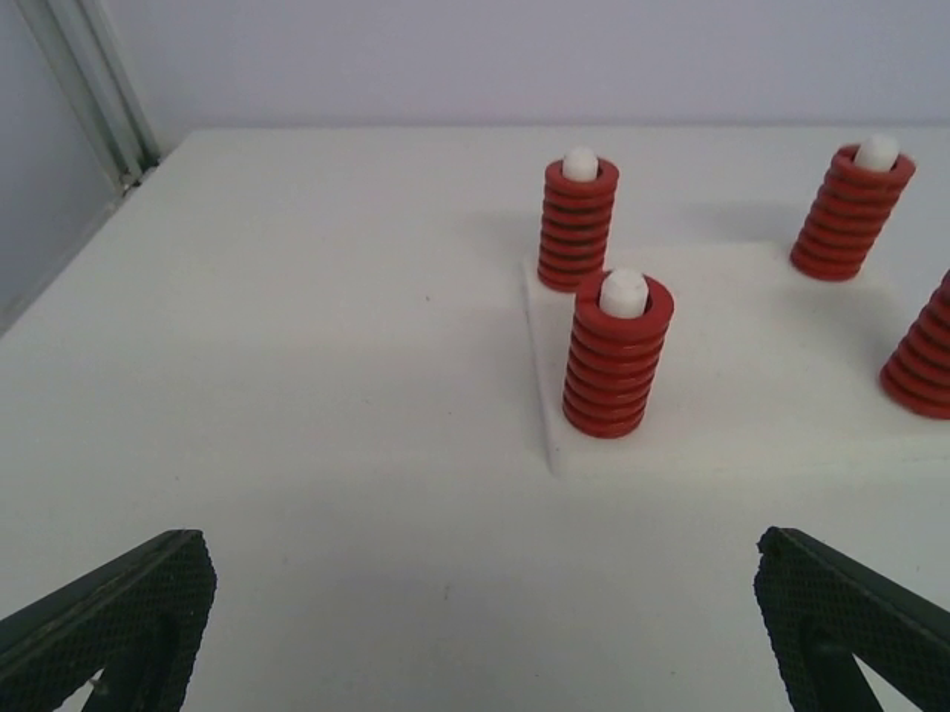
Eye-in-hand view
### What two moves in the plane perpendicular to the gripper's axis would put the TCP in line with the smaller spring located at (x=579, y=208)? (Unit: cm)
Aligning the claw with the smaller spring located at (x=579, y=208) in the gripper's frame takes 4.1 cm to the right and 2.8 cm up.

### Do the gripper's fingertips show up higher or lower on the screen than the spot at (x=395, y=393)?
The gripper's fingertips are lower in the image.

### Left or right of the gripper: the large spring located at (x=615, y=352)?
Right, judging by the image.

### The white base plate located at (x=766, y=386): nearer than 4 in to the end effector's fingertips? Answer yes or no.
No

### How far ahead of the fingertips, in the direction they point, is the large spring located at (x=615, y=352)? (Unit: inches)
Approx. 3.5 in.

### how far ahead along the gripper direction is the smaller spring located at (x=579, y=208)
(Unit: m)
0.162 m forward.

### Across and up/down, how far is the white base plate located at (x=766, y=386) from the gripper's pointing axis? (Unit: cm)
Go 11.1 cm to the right and 3.1 cm down.

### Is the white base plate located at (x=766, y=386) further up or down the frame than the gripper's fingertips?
In the frame, the white base plate located at (x=766, y=386) appears further up.

